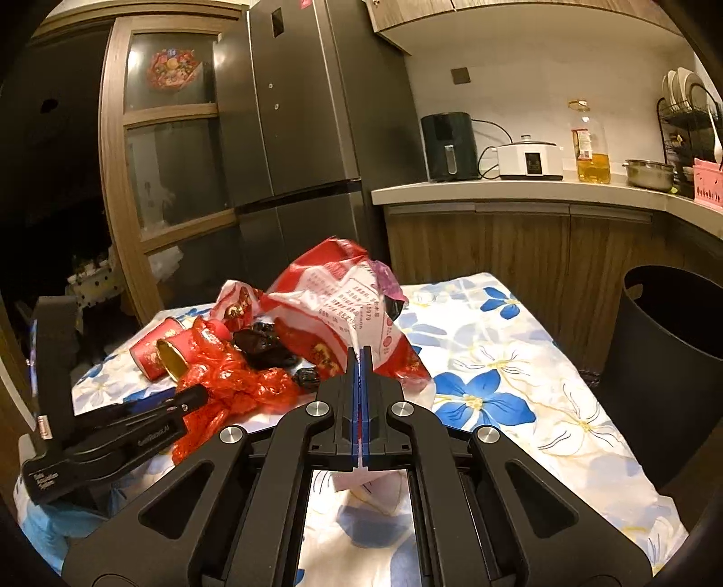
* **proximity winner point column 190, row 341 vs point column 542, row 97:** Point column 190, row 341
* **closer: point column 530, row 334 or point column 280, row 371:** Point column 280, row 371
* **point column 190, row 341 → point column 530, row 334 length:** 41 cm
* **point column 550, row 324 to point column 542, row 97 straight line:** 101 cm
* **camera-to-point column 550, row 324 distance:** 72 cm
